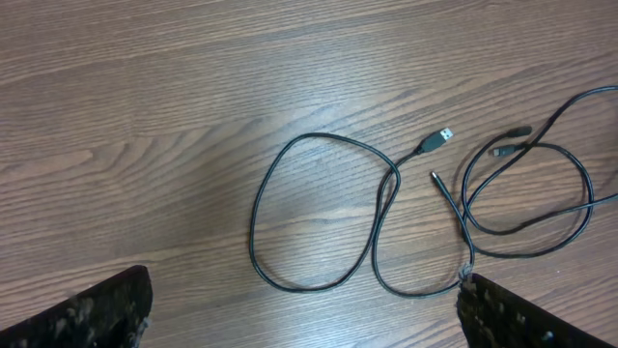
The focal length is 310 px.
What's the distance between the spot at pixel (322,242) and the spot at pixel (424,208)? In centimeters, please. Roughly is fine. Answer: 13 cm or so.
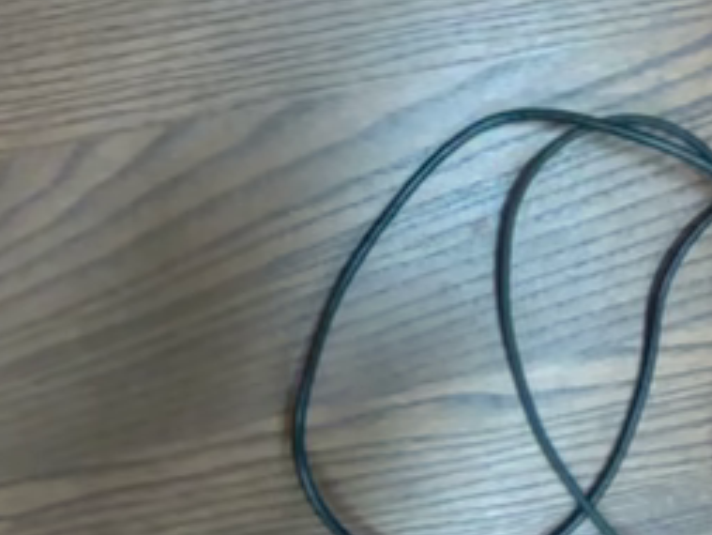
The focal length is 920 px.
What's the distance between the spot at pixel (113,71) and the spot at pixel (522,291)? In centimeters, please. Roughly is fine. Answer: 18 cm or so.
